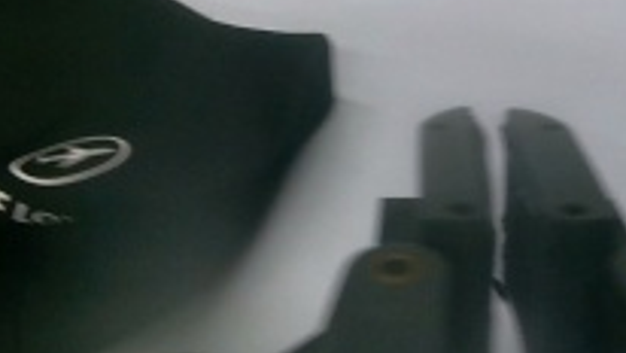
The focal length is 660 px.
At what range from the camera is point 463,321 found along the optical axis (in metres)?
0.076

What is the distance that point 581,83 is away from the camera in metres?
0.165

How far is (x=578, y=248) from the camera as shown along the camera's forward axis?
0.234 ft

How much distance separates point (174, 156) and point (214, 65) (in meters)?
0.035

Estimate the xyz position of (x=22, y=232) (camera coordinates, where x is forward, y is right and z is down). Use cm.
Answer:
(12.2, -4.8, 0.9)

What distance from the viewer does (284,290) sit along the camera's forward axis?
15.3cm

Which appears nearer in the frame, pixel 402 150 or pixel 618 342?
pixel 618 342

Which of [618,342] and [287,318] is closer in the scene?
[618,342]

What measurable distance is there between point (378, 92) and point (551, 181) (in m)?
0.101

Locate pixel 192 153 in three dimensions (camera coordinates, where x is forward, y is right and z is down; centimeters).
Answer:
(13.9, -2.3, -0.5)

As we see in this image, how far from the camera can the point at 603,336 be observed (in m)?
0.069

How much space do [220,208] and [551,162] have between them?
7.3 cm

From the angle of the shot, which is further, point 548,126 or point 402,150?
point 402,150

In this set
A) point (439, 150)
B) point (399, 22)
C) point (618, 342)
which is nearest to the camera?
point (618, 342)

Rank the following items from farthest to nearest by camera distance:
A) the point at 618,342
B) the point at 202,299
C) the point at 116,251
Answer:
the point at 202,299
the point at 116,251
the point at 618,342

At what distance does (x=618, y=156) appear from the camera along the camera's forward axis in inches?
5.99

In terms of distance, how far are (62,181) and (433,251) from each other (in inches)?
3.12

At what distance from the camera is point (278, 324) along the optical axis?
0.488 ft

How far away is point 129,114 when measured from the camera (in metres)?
0.149

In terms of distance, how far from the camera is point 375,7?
0.635ft

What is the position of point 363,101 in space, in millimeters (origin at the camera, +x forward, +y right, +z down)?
(177, 14, -20)

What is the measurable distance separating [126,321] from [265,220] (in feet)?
0.150

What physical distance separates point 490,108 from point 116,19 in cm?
9.9
